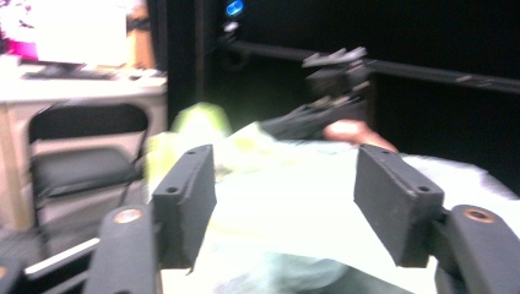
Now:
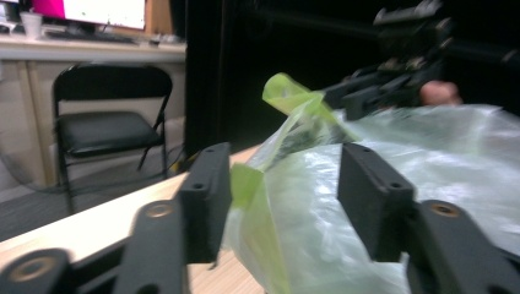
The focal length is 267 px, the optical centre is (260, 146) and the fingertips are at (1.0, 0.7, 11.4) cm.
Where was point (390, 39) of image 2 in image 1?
[321, 80]
